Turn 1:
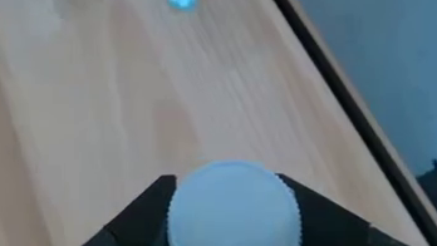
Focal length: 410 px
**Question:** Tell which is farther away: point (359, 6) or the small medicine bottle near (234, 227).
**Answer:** Probably point (359, 6).

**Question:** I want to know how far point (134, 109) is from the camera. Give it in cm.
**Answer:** About 25.8 cm from the camera.

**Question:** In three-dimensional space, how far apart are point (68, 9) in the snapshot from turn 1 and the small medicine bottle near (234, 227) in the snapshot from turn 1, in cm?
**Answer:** Straight line: 25.1 cm.

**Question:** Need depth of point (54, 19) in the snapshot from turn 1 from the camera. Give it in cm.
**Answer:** Roughly 27.8 cm from the viewpoint.

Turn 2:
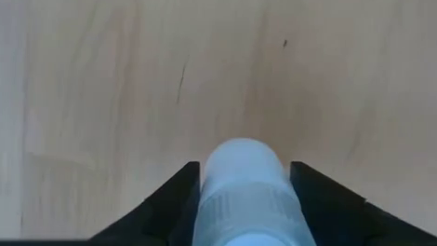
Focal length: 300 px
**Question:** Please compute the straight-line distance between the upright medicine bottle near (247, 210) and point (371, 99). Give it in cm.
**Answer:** That's roughly 7.9 cm.

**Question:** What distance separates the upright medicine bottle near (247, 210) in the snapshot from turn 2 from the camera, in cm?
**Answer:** Close to 7.4 cm.

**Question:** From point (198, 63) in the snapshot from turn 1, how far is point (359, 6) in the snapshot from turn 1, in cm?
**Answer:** approx 126.4 cm

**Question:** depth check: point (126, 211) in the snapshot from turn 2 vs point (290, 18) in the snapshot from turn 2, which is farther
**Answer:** Point (126, 211) in the snapshot from turn 2, I'd say.

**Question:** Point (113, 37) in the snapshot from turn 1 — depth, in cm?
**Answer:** I'd estimate 27.7 cm.

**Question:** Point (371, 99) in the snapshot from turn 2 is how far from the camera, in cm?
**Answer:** Depth: 12.1 cm.

